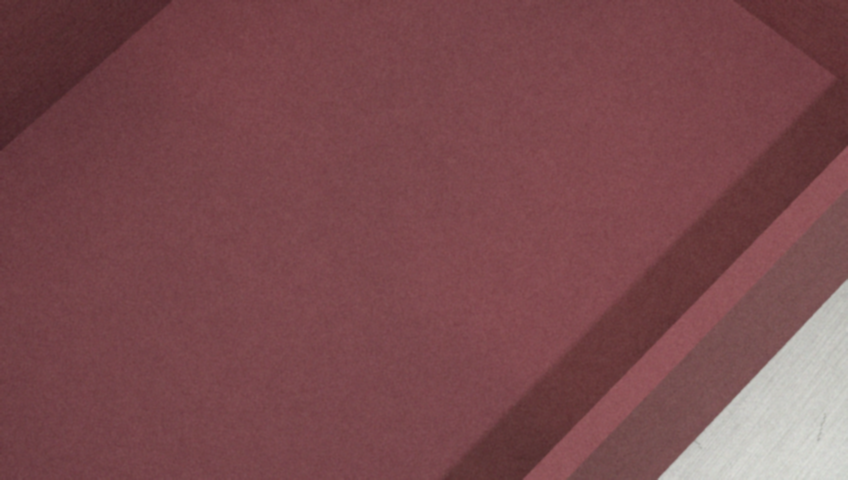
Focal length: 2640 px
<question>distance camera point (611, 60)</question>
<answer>652 millimeters</answer>
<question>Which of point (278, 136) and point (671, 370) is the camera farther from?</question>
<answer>Point (278, 136)</answer>
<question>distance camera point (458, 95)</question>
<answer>646 millimeters</answer>
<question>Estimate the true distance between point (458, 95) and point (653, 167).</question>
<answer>51 millimeters</answer>
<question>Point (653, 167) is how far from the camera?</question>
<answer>638 millimeters</answer>
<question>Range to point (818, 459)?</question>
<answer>606 millimeters</answer>
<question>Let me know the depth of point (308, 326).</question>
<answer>617 millimeters</answer>
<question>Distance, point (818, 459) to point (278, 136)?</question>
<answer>151 millimeters</answer>
